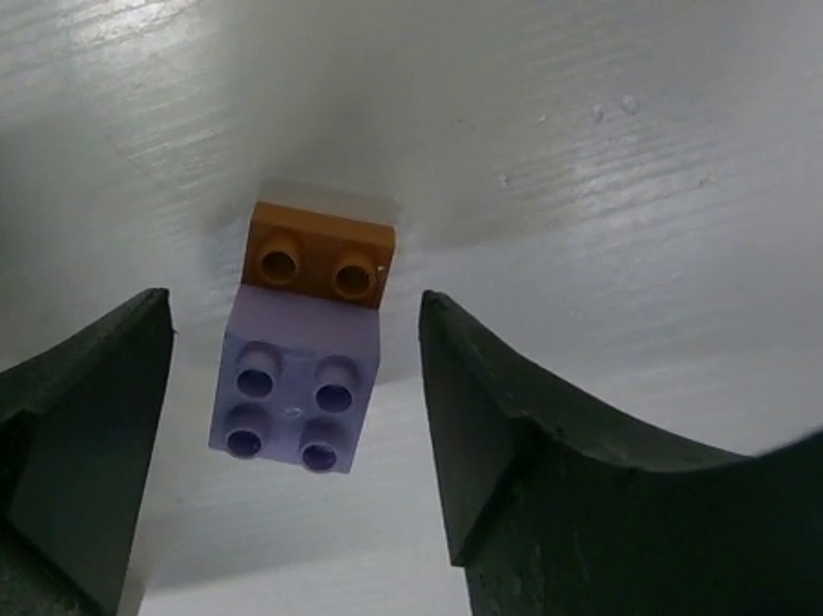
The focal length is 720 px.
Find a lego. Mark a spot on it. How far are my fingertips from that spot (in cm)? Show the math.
Where the fingertips would meet: pixel (292, 309), depth ≈ 14.9 cm
Lego: pixel (298, 363), depth ≈ 14.3 cm
Ahead = object depth - fingertip depth = 14.3 - 14.9 = -0.6 cm
Right of the fingertips ≈ 0.1 cm
Down from the fingertips ≈ 1.0 cm
Straight-line distance = sqrt(ahead^2 + right^2 + down^2) = sqrt((-0.6)^2 + 0.1^2 + 1.0^2) = 1.2 cm
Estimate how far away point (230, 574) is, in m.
0.210
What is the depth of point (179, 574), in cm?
21.1
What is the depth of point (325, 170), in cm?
15.5
